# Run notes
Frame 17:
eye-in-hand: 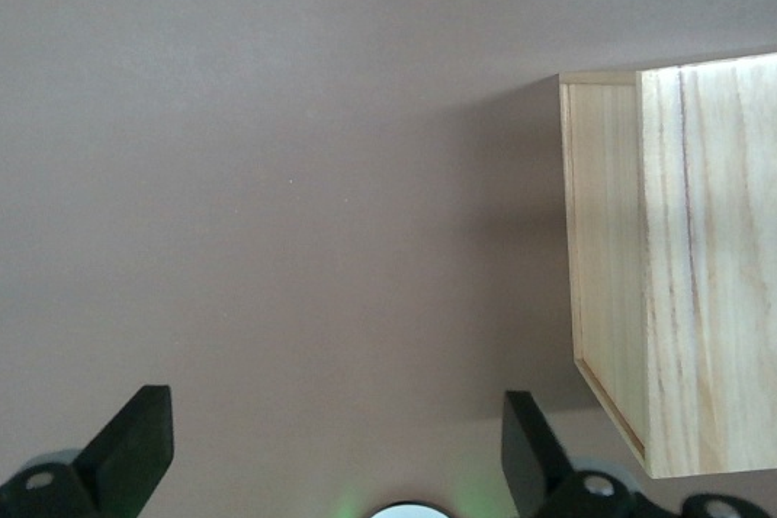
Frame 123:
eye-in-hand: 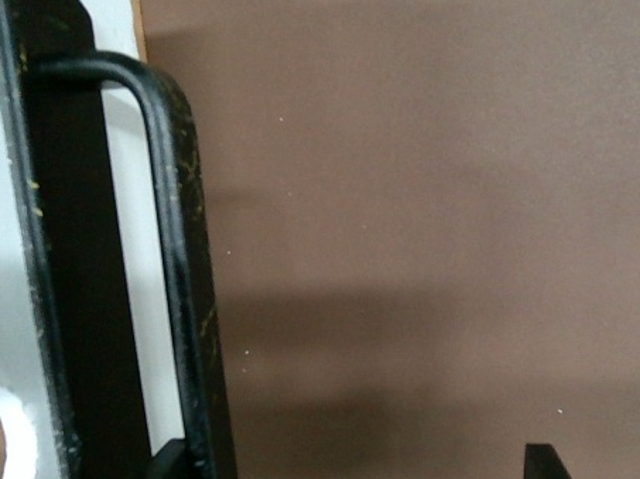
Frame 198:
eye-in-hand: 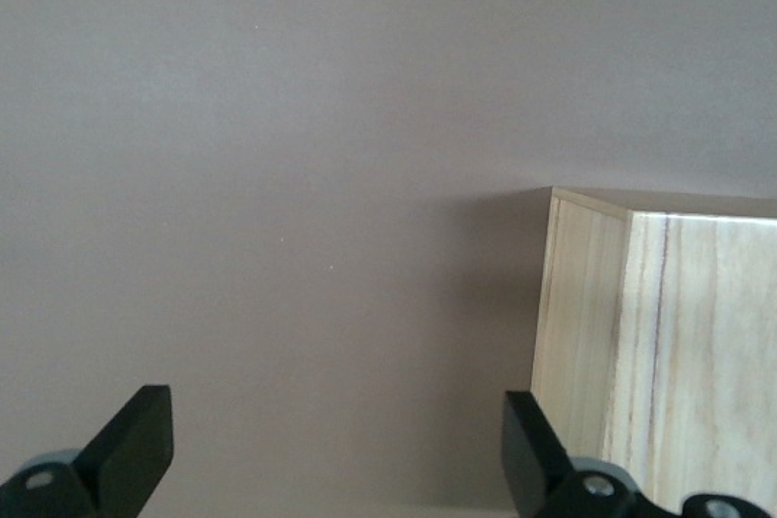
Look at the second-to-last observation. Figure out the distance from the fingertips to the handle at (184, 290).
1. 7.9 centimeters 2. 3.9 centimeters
1
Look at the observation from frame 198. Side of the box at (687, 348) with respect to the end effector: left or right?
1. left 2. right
2
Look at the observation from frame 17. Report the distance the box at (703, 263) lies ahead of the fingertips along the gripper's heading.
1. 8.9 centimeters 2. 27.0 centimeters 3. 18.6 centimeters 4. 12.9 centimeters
2
